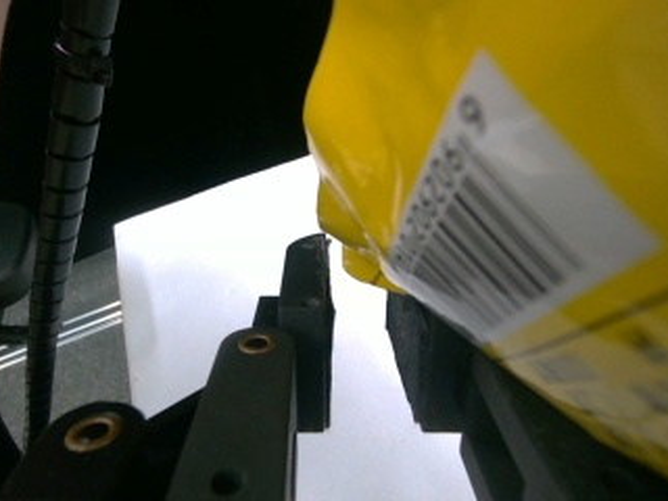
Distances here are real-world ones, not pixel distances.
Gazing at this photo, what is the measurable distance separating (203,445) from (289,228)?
279mm

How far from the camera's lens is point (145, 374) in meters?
0.26

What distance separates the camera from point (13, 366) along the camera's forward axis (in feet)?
3.56

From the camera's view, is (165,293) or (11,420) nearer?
(165,293)

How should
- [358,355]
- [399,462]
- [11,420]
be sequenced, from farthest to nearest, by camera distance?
[11,420]
[358,355]
[399,462]

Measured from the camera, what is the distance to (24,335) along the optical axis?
1.17 metres

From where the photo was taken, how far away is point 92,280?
1.26m

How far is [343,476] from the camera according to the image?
0.682 feet

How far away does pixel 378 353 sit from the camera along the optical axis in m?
0.25

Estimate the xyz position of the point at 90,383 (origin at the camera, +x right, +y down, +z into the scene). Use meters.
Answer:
(-0.567, 0.309, 1.039)

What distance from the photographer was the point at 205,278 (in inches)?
12.14

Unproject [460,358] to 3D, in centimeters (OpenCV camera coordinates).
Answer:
(2.2, 1.9, 8.1)

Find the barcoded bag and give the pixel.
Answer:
(508, 157)

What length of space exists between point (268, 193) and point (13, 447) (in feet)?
0.88

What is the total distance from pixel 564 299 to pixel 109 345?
1.22m

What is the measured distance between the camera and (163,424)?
67 millimetres

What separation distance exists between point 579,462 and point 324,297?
4.9 cm

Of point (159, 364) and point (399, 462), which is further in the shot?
point (159, 364)
